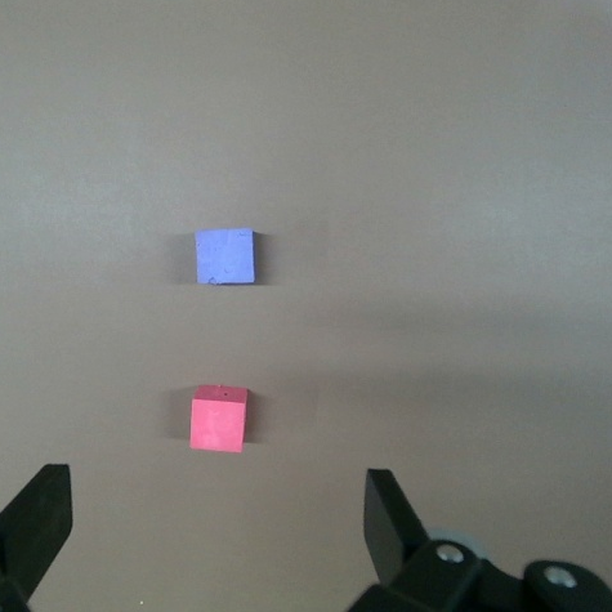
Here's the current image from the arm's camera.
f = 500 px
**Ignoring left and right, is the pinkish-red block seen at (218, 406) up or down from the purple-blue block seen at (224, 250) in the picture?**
down

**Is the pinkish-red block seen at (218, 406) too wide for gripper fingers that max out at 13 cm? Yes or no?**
no

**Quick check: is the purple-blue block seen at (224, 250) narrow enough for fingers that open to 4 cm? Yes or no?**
no

